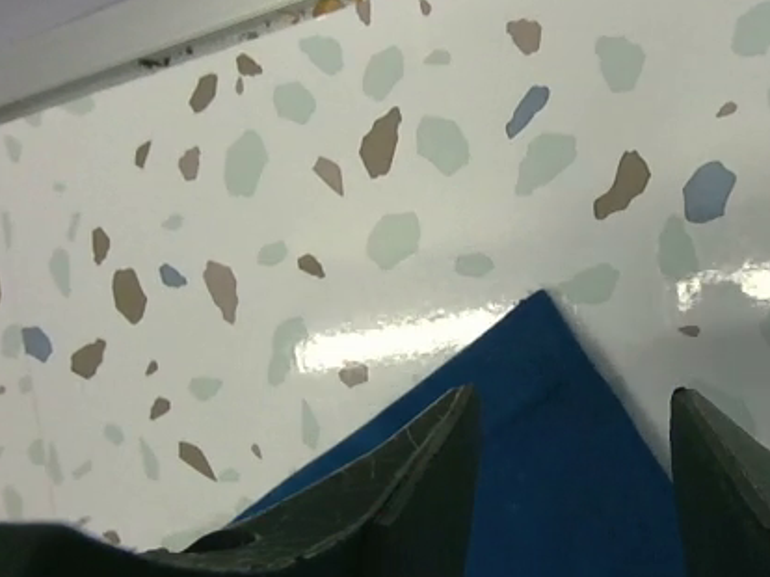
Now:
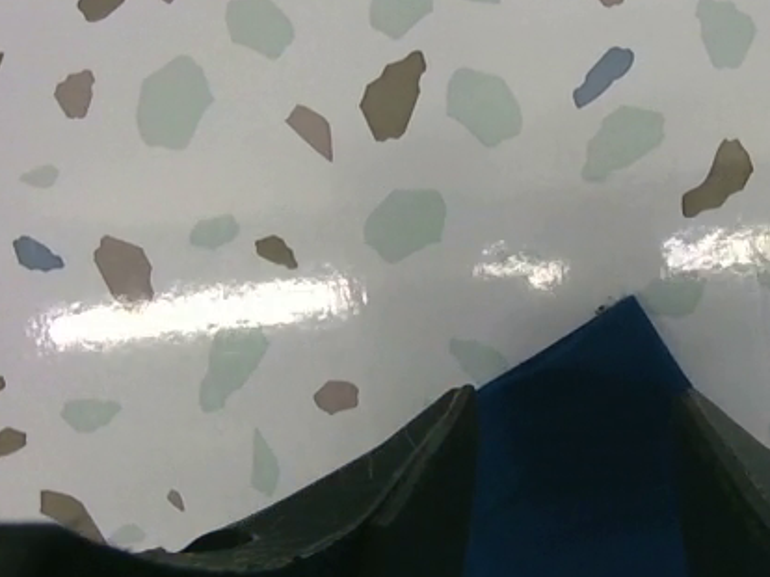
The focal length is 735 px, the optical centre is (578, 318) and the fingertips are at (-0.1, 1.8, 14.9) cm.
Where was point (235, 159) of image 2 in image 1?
[283, 200]
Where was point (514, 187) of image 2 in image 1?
[466, 205]
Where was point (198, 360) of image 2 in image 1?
[266, 348]
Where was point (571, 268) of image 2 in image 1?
[512, 268]
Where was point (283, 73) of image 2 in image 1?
[310, 134]
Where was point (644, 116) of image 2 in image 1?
[560, 139]
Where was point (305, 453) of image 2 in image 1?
[335, 417]
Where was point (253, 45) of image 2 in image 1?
[291, 117]
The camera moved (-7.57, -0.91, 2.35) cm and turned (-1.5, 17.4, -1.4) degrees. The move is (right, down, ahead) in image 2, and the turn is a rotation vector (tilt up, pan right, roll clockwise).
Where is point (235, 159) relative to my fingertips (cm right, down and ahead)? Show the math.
Same point in image 1: (283, 200)
Lens distortion: small
With the camera's turn undone = (283, 200) rotated by (1.5, -17.4, 1.4) degrees = (-21, 143)
Parallax in x = -21 - 235 = -256 px
Pixels from centre = -21 - 578 = -599 px
Depth = (focal length * move right - pixels from centre * move ahead) / parallax = (735 * (-7.57) - (-599) * 2.35) / (-256) = (-5563.95 - (-1407.65)) / (-256) = -4156.3 / (-256) = 16.2 cm
Right of the camera = (x - centre x) * depth / focal length = (235 - 578) * 16.2 / 735 = -7.6 cm
Down from the camera = (y - centre y) * depth / focal length = (159 - 318) * 16.2 / 735 = -3.5 cm
Offset = (right, down, depth) - fingertips = (-7.6, -3.5, 16.2) - (-0.1, 1.8, 14.9) = (-7.5, -5.3, 1.3) cm
Between the fingers? no
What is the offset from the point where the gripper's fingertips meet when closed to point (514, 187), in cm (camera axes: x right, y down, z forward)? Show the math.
Same point in image 1: (466, 205)
Lens distortion: small
With the camera's turn undone = (466, 205) rotated by (1.5, -17.4, 1.4) degrees = (221, 167)
Parallax in x = 221 - 514 = -293 px
Pixels from centre = 221 - 578 = -357 px
Depth = (focal length * move right - pixels from centre * move ahead) / parallax = (735 * (-7.57) - (-357) * 2.35) / (-293) = (-5563.95 - (-838.95)) / (-293) = -4725 / (-293) = 16.1 cm
Right of the camera = (x - centre x) * depth / focal length = (514 - 578) * 16.1 / 735 = -1.4 cm
Down from the camera = (y - centre y) * depth / focal length = (187 - 318) * 16.1 / 735 = -2.9 cm
Offset = (right, down, depth) - fingertips = (-1.4, -2.9, 16.1) - (-0.1, 1.8, 14.9) = (-1.3, -4.7, 1.2) cm
Between the fingers? no
